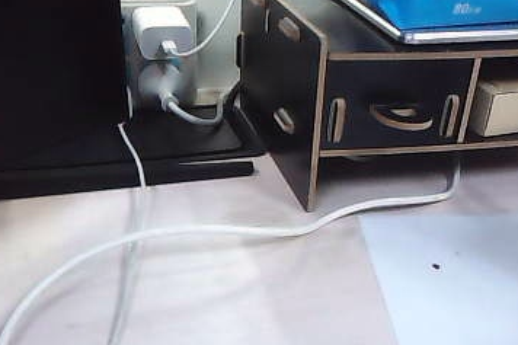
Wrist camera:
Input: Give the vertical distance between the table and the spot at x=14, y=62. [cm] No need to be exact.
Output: about 11 cm
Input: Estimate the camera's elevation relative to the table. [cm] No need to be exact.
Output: about 23 cm
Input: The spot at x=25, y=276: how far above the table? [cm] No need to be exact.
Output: about 0 cm
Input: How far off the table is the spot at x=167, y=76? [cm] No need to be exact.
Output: about 4 cm
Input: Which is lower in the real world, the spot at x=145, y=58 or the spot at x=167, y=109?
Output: the spot at x=167, y=109
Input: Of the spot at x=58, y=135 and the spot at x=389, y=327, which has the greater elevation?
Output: the spot at x=58, y=135
